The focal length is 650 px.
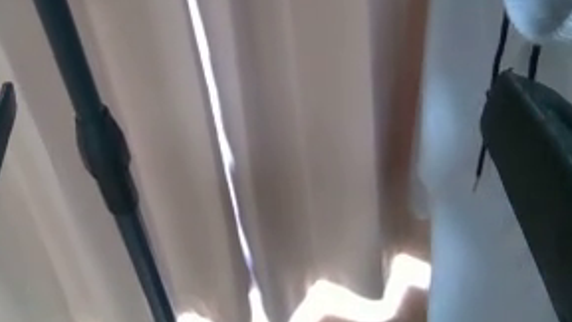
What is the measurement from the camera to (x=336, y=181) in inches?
40.70

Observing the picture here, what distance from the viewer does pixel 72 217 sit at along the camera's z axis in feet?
3.11

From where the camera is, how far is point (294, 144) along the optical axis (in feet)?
3.10

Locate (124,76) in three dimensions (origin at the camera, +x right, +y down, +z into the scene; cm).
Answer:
(-20.5, -10.5, 78.7)

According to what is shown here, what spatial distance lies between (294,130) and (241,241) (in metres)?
0.26

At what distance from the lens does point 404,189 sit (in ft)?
3.58

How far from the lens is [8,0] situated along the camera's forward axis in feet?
2.18

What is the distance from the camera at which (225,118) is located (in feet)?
2.88

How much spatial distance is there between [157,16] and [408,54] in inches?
13.32

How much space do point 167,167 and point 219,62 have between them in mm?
200

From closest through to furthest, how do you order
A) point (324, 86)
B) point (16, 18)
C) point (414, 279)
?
1. point (16, 18)
2. point (324, 86)
3. point (414, 279)

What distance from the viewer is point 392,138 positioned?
38.96 inches

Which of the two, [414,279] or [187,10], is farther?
[414,279]

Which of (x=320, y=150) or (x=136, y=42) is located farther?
(x=320, y=150)

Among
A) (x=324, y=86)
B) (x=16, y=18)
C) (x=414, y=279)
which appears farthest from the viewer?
(x=414, y=279)

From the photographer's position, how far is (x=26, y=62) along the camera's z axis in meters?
0.72

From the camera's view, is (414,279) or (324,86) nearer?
(324,86)

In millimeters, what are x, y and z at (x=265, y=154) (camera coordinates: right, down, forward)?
(-35, -10, 950)

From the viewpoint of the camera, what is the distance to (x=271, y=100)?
87.5 centimetres

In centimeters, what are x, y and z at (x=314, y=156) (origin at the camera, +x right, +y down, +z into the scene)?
(3.7, -0.8, 97.9)

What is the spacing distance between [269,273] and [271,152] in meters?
0.32

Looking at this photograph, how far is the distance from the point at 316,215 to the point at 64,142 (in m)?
0.44

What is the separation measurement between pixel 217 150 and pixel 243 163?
0.05 m
